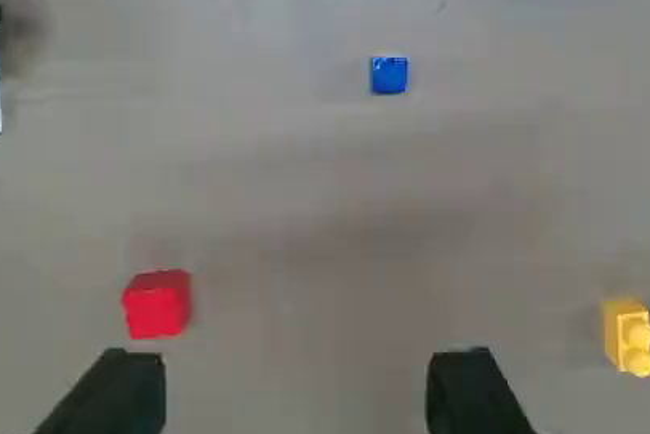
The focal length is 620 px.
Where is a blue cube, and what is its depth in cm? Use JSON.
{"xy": [389, 71], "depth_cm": 56.5}
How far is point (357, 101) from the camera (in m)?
0.588
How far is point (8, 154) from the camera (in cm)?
58.9
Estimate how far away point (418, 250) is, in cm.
61.7
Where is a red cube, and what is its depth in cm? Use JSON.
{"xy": [159, 297], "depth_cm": 56.4}
